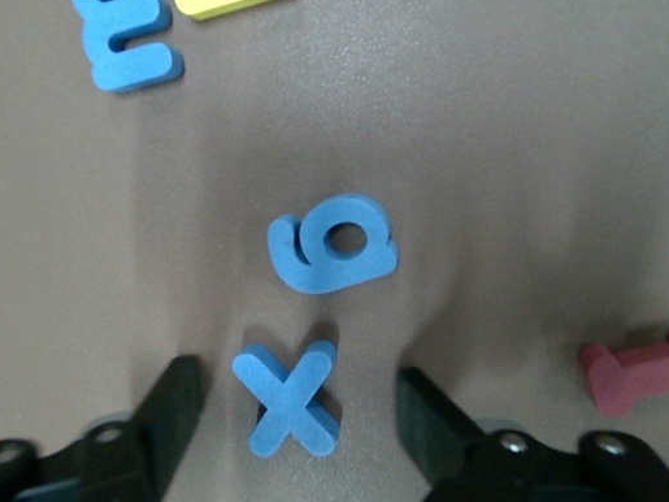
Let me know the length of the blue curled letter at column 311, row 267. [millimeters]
33 mm
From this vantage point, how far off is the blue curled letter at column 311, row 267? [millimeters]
135 mm
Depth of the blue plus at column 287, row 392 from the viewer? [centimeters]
14.0 cm
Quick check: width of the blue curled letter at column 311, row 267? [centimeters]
2.3 cm
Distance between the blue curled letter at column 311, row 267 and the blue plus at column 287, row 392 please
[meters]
0.037 m
